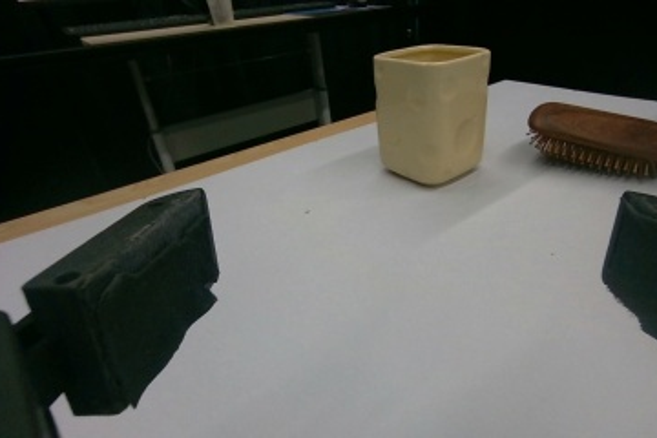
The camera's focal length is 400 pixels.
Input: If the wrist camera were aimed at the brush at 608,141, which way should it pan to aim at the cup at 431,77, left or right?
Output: left
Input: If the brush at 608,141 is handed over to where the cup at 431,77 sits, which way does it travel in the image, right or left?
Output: left
